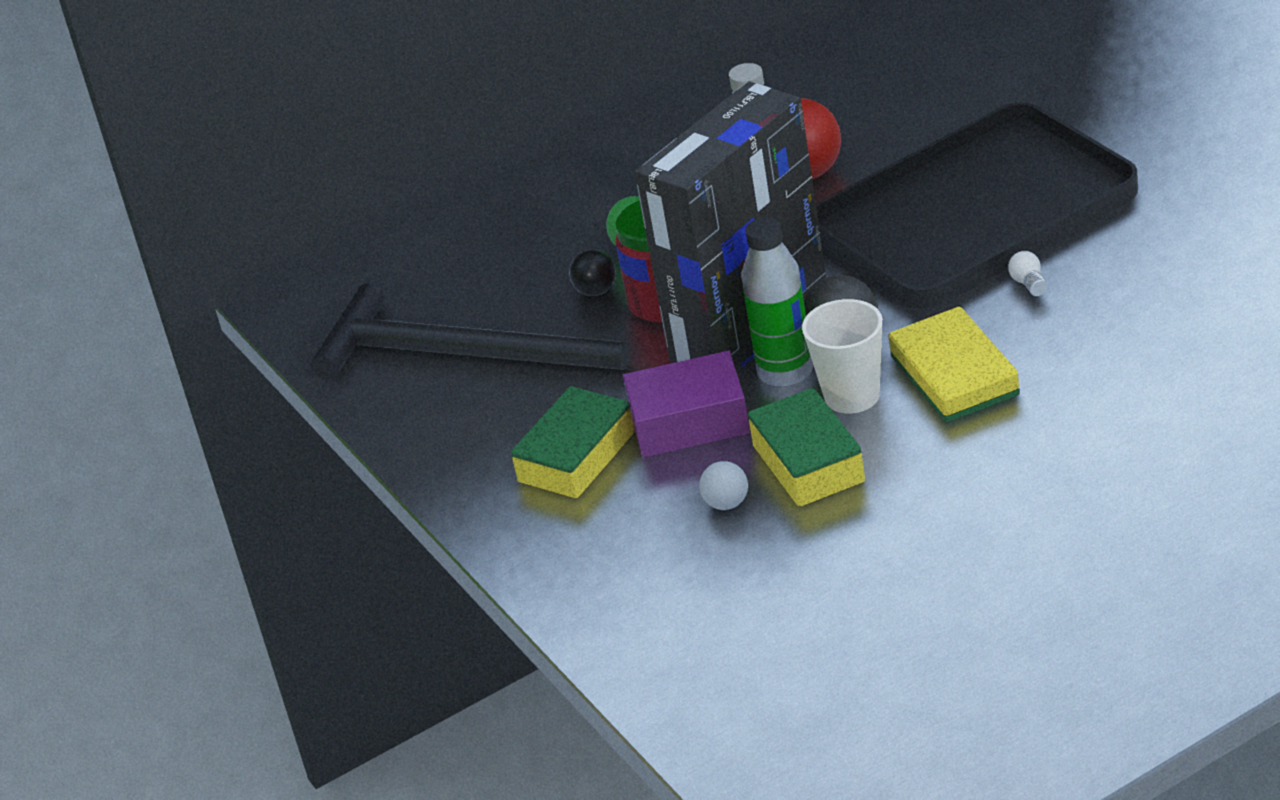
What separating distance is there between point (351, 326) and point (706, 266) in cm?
37.2

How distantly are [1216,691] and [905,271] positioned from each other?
0.597 metres

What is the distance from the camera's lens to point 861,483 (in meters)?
2.399

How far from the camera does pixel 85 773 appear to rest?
339.6cm

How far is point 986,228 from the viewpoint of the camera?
2645 millimetres

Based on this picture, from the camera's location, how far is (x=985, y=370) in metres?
2.449

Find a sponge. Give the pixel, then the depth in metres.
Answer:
[806,447], 2.388 metres

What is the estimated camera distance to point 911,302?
2.572 metres

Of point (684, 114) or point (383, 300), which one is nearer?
point (383, 300)

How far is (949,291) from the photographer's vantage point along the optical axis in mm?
2569

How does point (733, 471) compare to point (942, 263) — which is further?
point (942, 263)

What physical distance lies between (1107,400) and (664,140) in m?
0.607

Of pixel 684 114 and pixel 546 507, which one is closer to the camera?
pixel 546 507

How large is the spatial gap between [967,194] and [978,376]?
30.1cm

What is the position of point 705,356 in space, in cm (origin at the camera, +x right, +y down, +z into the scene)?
(5.6, -3.7, 249.9)

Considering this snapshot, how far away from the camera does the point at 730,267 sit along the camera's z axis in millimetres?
2481

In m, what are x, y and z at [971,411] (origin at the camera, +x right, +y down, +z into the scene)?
(0.279, 0.010, 2.446)

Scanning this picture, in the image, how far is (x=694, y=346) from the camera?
2.519 m
